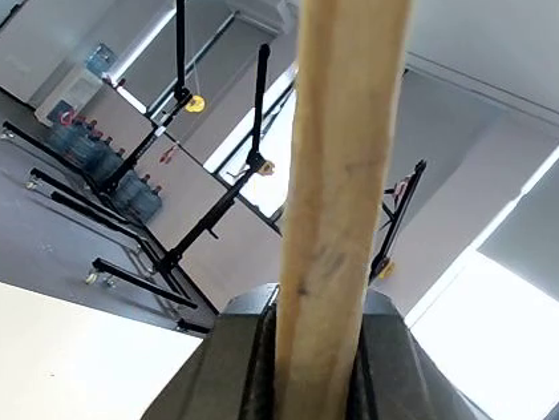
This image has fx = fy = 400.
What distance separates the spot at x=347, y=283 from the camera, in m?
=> Somewhere near 0.065 m.
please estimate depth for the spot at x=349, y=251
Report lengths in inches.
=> I'd say 2.5 in.
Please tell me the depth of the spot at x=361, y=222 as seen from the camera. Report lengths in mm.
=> Its depth is about 65 mm.
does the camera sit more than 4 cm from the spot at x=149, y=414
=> yes
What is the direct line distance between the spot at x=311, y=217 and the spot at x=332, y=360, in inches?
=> I'd say 1.0 in.
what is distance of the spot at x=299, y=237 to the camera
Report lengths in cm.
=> The spot at x=299, y=237 sits about 6.6 cm away.
